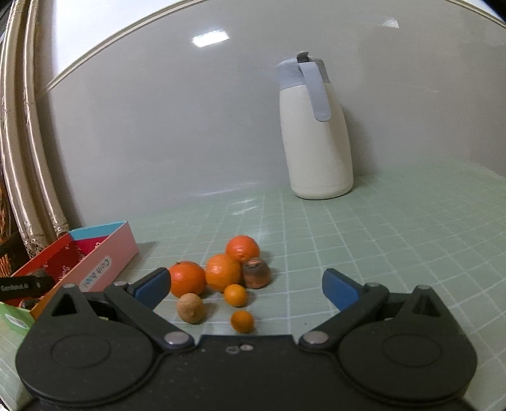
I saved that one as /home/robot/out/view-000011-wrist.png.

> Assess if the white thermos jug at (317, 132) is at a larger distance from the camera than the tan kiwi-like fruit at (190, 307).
Yep.
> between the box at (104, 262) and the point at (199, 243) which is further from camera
The point at (199, 243).
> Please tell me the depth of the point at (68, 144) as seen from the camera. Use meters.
Roughly 0.591 meters.
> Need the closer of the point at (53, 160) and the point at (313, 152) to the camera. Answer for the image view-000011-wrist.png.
The point at (313, 152).
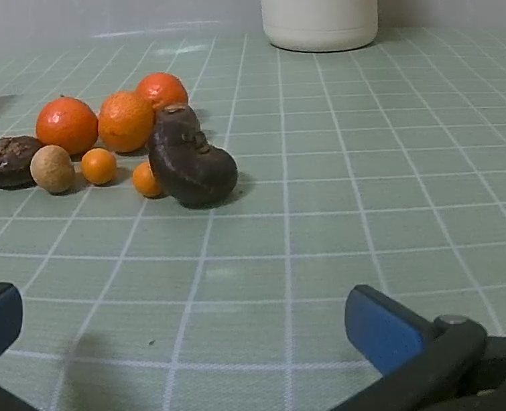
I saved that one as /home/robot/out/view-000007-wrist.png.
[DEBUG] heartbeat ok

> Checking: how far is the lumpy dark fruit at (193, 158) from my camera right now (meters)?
Roughly 0.239 meters.
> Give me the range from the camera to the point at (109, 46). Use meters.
Roughly 0.585 meters.
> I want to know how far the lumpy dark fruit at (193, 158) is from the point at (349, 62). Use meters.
Roughly 0.272 meters.
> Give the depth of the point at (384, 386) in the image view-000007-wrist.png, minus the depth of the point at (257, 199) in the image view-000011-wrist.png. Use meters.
-0.424 meters.
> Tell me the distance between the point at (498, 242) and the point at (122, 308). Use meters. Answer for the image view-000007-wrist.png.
Roughly 0.162 meters.
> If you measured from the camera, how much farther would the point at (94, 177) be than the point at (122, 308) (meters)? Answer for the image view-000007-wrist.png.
Roughly 0.085 meters.
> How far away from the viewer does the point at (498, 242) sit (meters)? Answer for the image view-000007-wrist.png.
Roughly 0.204 meters.
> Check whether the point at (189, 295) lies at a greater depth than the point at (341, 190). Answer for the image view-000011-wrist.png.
Nope.
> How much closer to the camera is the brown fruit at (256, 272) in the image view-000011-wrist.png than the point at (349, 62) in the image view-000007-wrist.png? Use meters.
0.234 meters.
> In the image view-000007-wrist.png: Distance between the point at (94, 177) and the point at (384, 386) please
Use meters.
Roughly 0.230 meters.
